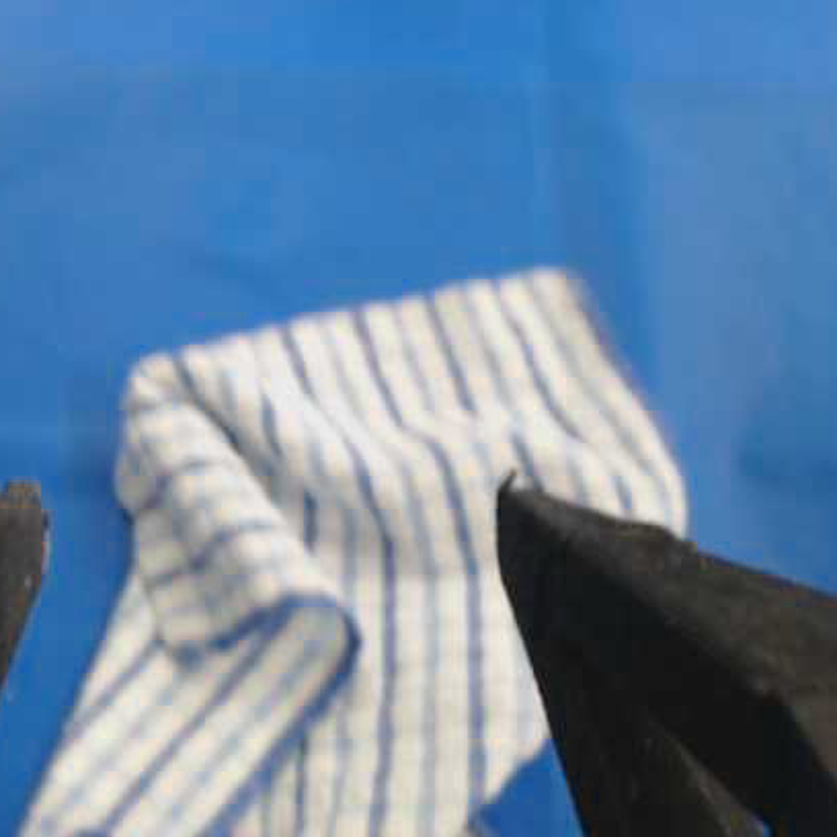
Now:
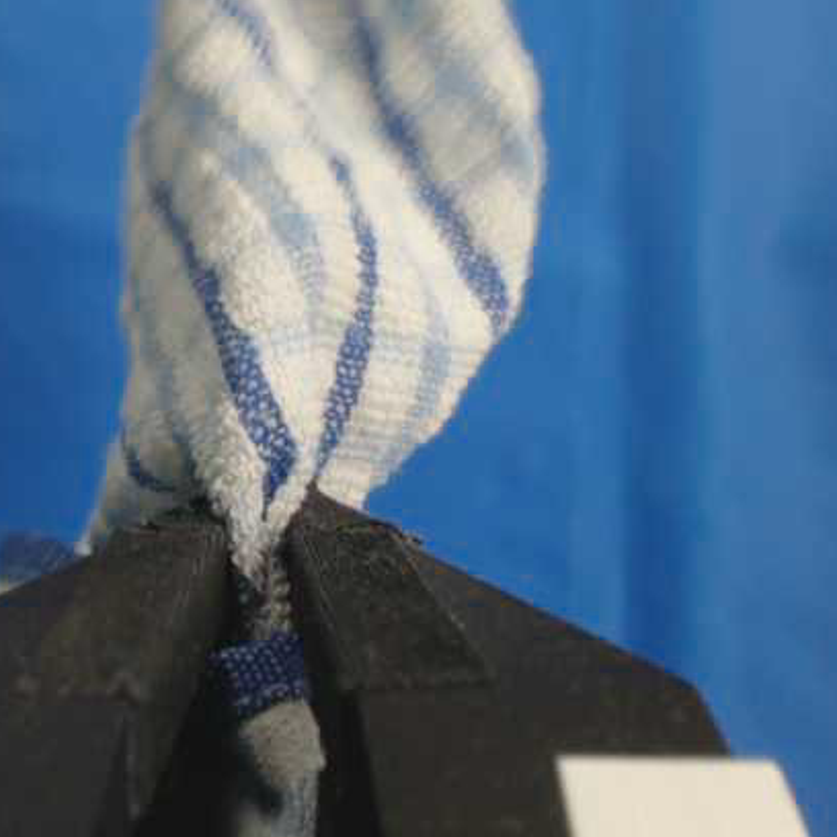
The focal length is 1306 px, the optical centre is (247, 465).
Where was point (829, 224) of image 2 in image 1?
[771, 403]
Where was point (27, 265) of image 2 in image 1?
out of view
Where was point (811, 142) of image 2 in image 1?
[744, 330]
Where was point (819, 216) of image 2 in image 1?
[760, 396]
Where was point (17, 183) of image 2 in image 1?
out of view
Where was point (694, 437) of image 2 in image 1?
hidden
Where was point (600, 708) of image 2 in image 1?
on the gripper
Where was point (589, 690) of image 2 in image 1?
on the gripper
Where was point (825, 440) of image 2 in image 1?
hidden
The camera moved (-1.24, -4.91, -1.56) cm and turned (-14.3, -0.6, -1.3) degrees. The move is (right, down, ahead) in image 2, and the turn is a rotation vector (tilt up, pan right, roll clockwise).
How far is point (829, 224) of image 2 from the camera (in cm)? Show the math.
In image 1: (771, 403)
Lens distortion: small
Corrected for the turn = (771, 403) rotated by (14.3, 0.6, 1.3) degrees = (815, 77)
Shift in y = 77 - 224 = -147 px
Pixels from centre = 77 - 465 = -388 px
Depth = (focal length * move down - pixels from centre * move ahead) / shift = (1306 * (-4.91) - (-388) * (-1.56)) / (-147) = (-6412.46 - 605.28) / (-147) = -7017.74 / (-147) = 47.7 cm
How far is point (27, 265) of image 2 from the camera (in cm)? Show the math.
In image 1: out of view, so can't triangulate
Depth: about 47.6 cm
